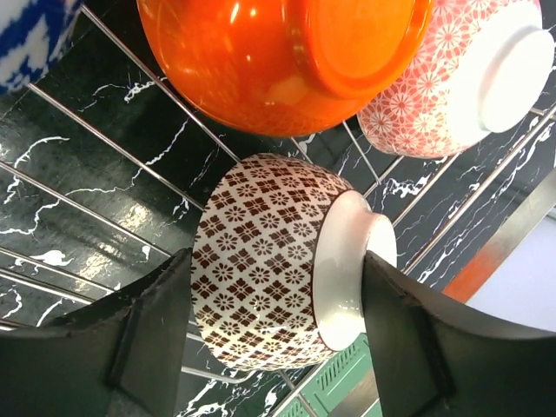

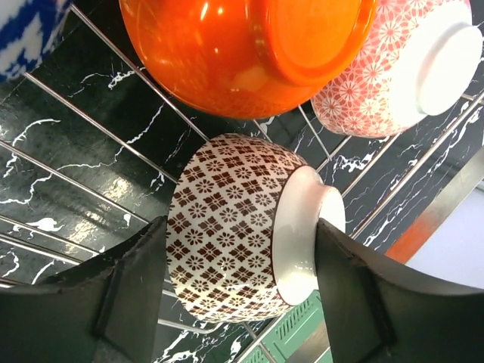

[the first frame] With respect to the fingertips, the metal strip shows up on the left side of the frame.
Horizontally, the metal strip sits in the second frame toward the left.
